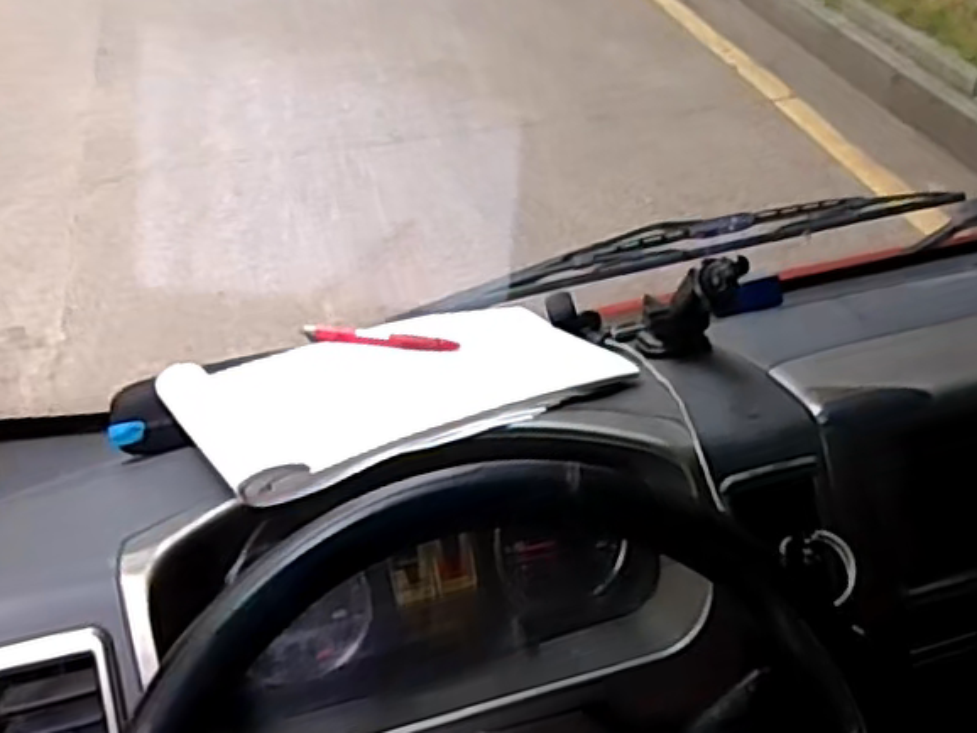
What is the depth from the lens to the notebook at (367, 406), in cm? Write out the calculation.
Edge pixels: (191, 442), (624, 357)
Physical span across the view ≈ 34.4 cm
Apparent span = sqrt((624 - 191)^2 + (442 - 357)^2) = 441 px
Focal length ≈ 970 px
Depth = focal length * physical span / apparent span = 970 * 34.4 / 441 = 75.7 cm
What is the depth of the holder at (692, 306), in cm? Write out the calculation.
Edge pixels: (635, 348), (747, 259)
Physical span across the view ≈ 11.4 cm
Apparent span = sqrt((747 - 635)^2 + (348 - 259)^2) = 143 px
Depth = focal length * physical span / apparent span = 970 * 11.4 / 143 = 77.3 cm
